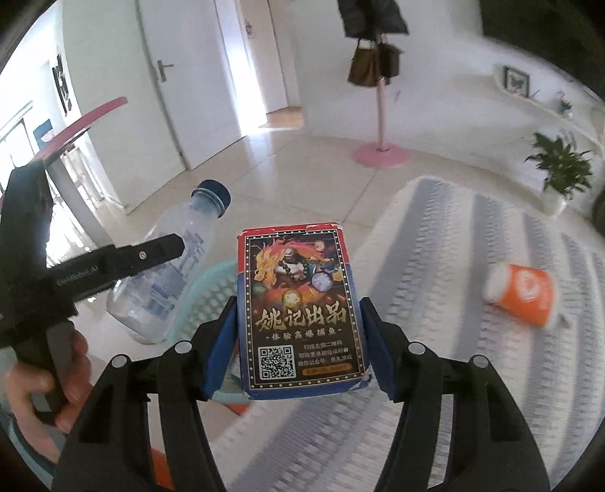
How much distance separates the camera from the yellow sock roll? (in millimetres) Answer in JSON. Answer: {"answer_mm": null}
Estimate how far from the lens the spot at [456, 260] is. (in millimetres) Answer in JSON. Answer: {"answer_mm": 286}
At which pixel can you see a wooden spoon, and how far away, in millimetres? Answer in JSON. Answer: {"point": null, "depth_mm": null}
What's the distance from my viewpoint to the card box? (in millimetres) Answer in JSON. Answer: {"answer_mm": 104}
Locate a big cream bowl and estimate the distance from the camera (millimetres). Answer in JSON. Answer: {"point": null, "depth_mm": null}
